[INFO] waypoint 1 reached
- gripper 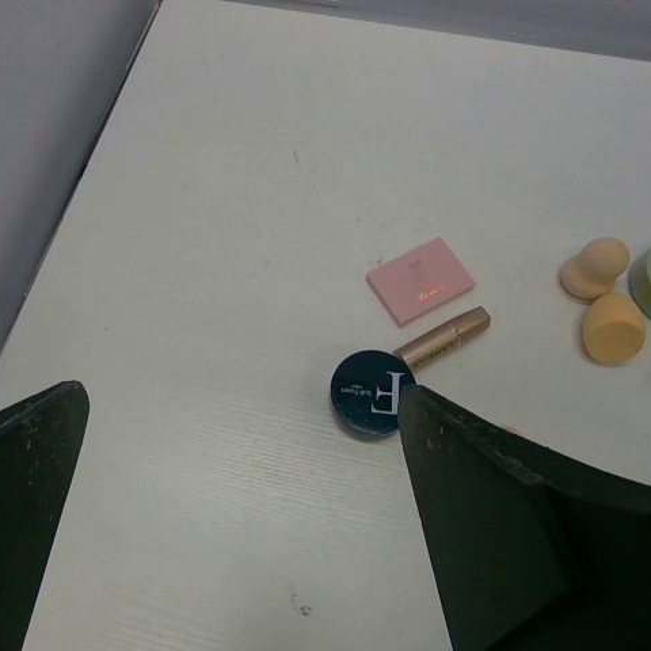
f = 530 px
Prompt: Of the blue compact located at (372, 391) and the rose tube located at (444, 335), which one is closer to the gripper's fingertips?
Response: the blue compact

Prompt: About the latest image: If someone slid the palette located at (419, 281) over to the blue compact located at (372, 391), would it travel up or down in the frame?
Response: down

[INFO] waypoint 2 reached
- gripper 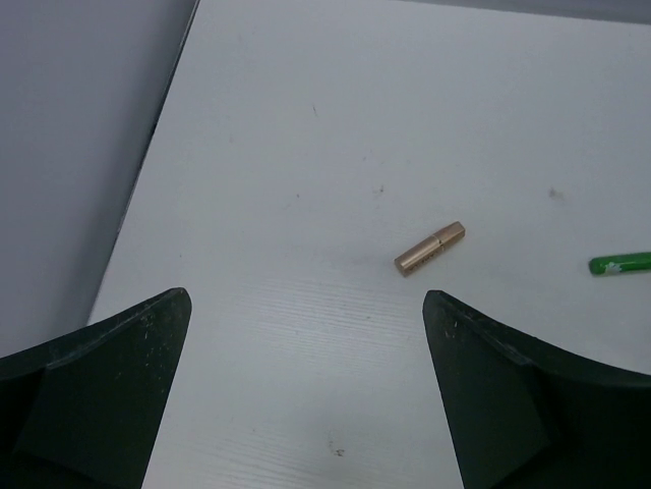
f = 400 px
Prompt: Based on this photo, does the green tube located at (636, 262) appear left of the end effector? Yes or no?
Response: no

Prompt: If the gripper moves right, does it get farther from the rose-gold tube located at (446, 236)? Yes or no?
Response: no

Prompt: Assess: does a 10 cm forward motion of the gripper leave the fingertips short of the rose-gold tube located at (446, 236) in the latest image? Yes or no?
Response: yes

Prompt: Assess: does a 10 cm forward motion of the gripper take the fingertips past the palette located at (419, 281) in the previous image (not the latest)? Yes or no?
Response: no

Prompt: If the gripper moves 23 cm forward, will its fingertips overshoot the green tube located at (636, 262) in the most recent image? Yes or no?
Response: yes

